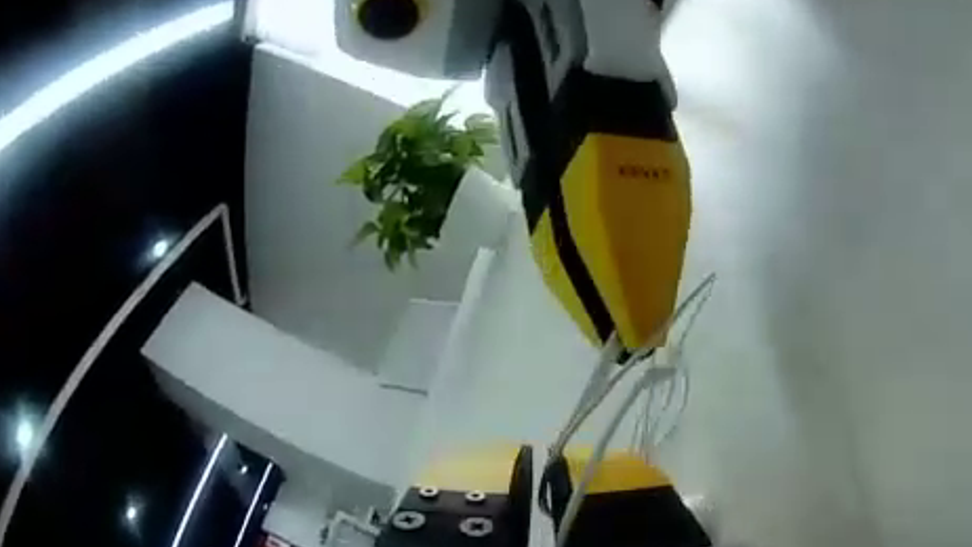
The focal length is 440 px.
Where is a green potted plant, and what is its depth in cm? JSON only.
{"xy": [417, 165], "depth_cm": 79.7}
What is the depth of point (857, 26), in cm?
11.4
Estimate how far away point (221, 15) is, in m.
1.745
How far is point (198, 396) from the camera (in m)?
2.166
